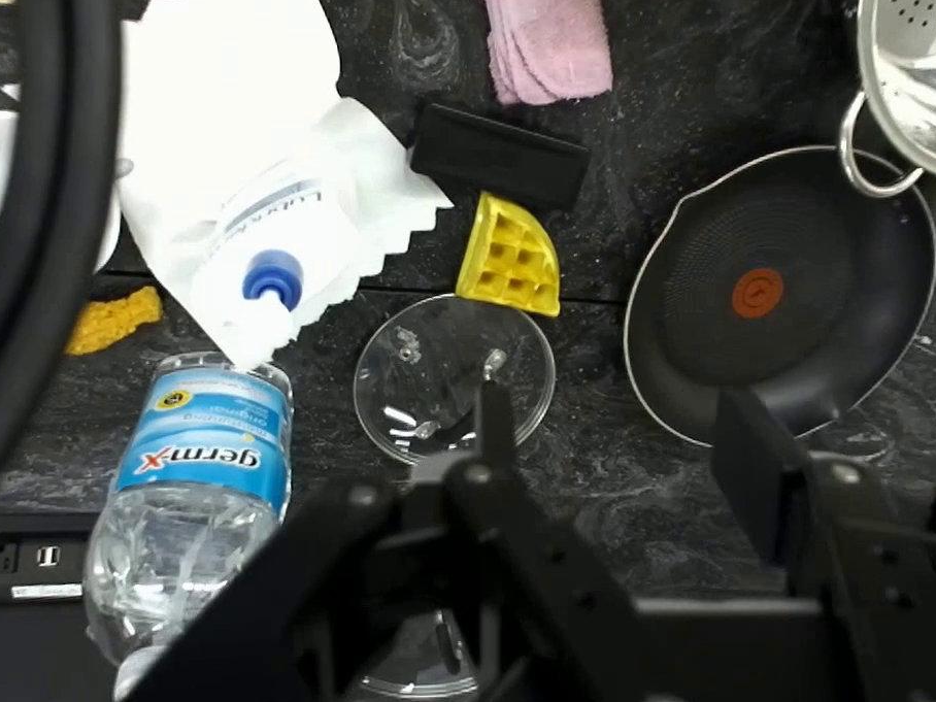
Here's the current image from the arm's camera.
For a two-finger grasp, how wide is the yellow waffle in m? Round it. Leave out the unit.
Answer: 0.07
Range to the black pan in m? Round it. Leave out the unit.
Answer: 0.62
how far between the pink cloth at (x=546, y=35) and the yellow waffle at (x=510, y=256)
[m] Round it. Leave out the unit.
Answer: 0.15
